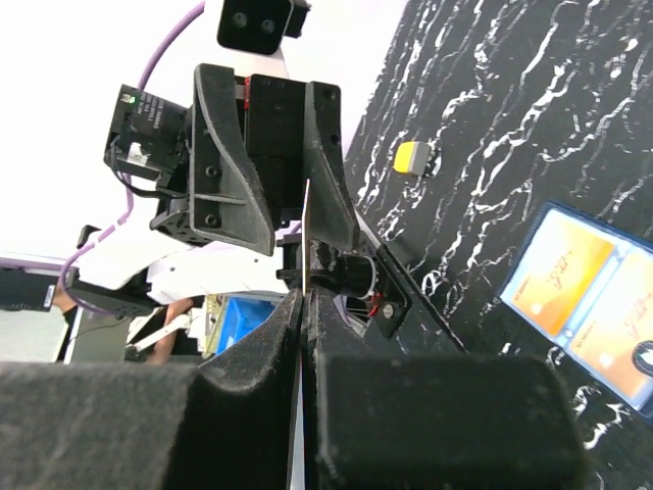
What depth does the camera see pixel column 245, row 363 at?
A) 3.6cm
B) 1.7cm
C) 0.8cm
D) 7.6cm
D) 7.6cm
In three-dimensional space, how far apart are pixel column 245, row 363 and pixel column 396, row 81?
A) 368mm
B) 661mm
B) 661mm
